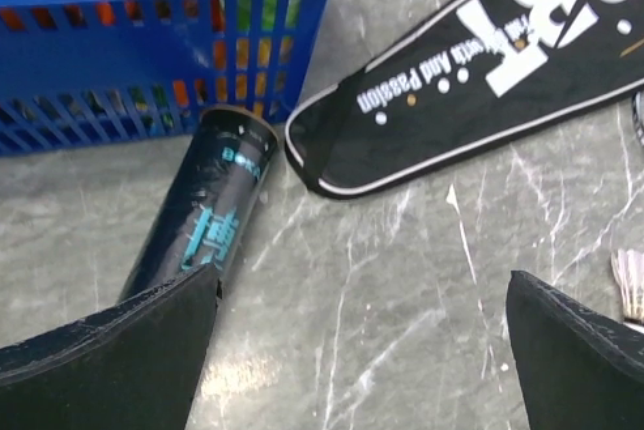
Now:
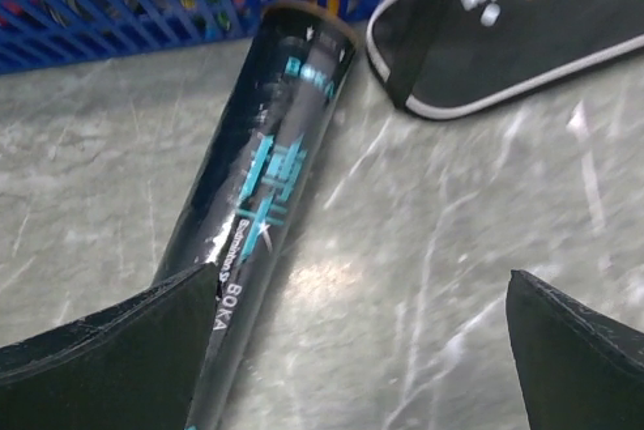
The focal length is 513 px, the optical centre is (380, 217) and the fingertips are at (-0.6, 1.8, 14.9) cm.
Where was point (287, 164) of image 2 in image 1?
[223, 230]
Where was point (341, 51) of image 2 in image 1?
[266, 144]
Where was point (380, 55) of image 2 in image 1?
[295, 148]
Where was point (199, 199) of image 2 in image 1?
[148, 260]
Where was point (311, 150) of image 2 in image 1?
[241, 222]
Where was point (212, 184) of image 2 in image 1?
[160, 247]
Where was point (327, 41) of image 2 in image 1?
[254, 136]
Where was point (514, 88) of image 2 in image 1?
[402, 172]
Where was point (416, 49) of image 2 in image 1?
[324, 143]
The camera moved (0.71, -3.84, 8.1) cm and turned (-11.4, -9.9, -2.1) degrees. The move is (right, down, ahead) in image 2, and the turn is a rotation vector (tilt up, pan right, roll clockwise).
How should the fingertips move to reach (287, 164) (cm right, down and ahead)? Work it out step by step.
Match in image 1: (223, 230)
Lens distortion: small
Without the rotation = (223, 230) rotated by (11.4, 9.9, 2.1) degrees = (316, 124)
Disparity in y = 124 − 164 = -40 px
Pixels from centre = 124 − 217 = -93 px
Depth = (focal length × move down − pixels from centre × move ahead) ÷ disparity = (513 × (-3.84) − (-93) × 8.1) ÷ (-40) = (-1969.92 − (-753.3)) ÷ (-40) = -1216.62 ÷ (-40) = 30.4 cm
Right of the camera = (x − centre x) × depth ÷ focal length = (287 − 380) × 30.4 ÷ 513 = -5.5 cm
Down from the camera = (y − centre y) × depth ÷ focal length = (164 − 217) × 30.4 ÷ 513 = -3.1 cm
Offset = (right, down, depth) − fingertips = (-5.5, -3.1, 30.4) − (-0.6, 1.8, 14.9) = (-4.9, -4.9, 15.5) cm
Between the fingers? no
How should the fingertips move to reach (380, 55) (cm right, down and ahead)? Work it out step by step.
Match in image 1: (295, 148)
Lens distortion: small
Without the rotation = (295, 148) rotated by (11.4, 9.9, 2.1) degrees = (387, 40)
Disparity in y = 40 − 55 = -15 px
Pixels from centre = 40 − 217 = -177 px
Depth = (focal length × move down − pixels from centre × move ahead) ÷ disparity = (513 × (-3.84) − (-177) × 8.1) ÷ (-15) = (-1969.92 − (-1433.7)) ÷ (-15) = -536.22 ÷ (-15) = 35.7 cm
Right of the camera = (x − centre x) × depth ÷ focal length = (380 − 380) × 35.7 ÷ 513 = 0.0 cm
Down from the camera = (y − centre y) × depth ÷ focal length = (55 − 217) × 35.7 ÷ 513 = -11.3 cm
Offset = (right, down, depth) − fingertips = (0.0, -11.3, 35.7) − (-0.6, 1.8, 14.9) = (0.6, -13.1, 20.8) cm
Between the fingers? no
